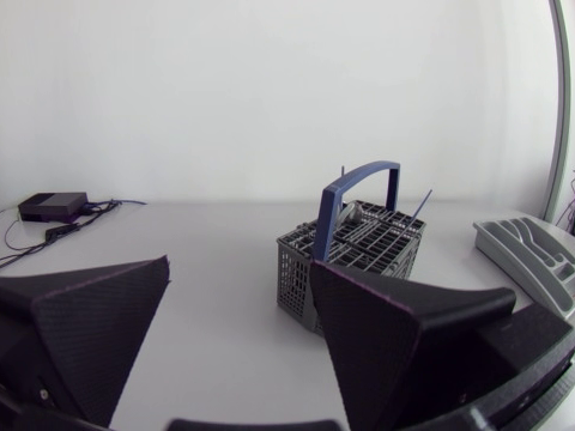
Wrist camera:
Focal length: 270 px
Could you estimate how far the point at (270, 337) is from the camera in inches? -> 13.8
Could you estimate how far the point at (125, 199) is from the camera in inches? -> 29.1
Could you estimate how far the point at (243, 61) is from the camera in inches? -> 24.4
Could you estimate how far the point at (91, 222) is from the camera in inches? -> 23.9
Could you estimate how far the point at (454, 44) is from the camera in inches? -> 25.3
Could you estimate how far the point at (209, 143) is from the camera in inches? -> 27.6
